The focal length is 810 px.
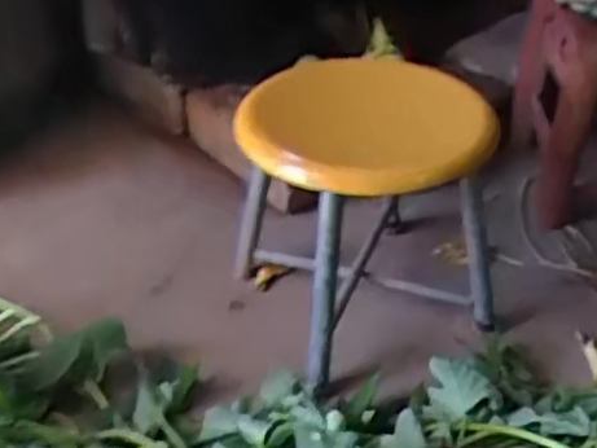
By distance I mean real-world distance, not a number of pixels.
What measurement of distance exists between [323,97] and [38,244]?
0.45 meters

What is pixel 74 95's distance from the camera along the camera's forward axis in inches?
63.41

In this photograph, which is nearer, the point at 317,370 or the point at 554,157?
the point at 317,370

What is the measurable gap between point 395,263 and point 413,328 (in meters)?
0.19

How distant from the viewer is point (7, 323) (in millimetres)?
995

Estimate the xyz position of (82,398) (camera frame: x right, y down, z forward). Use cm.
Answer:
(-24.2, 19.5, 91.7)

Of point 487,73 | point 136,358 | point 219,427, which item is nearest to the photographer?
point 219,427

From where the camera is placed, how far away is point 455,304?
1.02 m

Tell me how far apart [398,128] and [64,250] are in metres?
0.50

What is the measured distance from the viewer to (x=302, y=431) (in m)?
0.76

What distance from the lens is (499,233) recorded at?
3.862 ft

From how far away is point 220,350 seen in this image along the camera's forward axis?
1.15 m

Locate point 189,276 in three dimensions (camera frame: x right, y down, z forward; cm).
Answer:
(-15.1, 7.3, 112.8)

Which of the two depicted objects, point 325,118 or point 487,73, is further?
point 487,73

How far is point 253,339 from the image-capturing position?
1.12 metres

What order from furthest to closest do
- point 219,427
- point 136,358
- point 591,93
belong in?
point 591,93 > point 136,358 > point 219,427

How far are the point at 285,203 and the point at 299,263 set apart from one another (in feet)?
0.67

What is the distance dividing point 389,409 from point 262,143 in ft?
1.15

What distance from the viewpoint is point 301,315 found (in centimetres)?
110.2

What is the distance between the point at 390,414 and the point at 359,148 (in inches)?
16.37

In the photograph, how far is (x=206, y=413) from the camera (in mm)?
876

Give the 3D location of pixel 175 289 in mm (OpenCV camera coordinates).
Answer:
(-171, 91, 1132)

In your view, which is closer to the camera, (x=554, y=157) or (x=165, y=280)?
(x=165, y=280)
